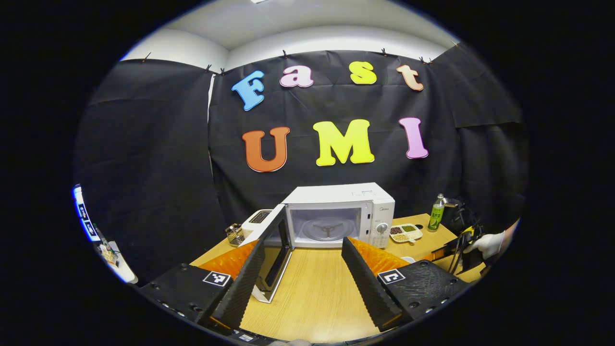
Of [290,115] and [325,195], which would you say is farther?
[290,115]

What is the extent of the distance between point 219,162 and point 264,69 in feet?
2.640

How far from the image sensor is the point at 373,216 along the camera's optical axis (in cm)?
45.1

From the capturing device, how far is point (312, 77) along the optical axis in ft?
2.635

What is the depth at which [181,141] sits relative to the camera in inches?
26.32

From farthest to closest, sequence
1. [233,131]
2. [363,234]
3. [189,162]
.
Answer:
[233,131] → [189,162] → [363,234]

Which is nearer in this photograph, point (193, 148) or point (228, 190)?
point (193, 148)

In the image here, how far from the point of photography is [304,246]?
22.36 inches

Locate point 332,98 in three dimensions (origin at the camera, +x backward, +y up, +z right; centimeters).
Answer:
(-81.3, 52.8, 15.9)

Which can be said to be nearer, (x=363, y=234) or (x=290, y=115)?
(x=363, y=234)

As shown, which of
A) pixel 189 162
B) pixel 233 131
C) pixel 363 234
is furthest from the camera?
pixel 233 131

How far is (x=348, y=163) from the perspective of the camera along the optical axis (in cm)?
84.6

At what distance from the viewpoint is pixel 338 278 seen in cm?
36.9

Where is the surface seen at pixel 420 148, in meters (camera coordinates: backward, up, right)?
(-0.741, 0.188, 0.702)

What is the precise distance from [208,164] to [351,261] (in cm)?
100.6

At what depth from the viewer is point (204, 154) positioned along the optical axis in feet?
2.682

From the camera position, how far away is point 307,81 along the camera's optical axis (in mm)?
811

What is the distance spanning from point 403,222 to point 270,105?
3.560ft

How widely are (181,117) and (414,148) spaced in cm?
143.5

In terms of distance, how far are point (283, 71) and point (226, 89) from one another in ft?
1.440

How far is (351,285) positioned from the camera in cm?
32.5

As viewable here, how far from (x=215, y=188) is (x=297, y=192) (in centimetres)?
61.4

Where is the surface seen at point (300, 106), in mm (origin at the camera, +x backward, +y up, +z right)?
(-845, 468, -36)
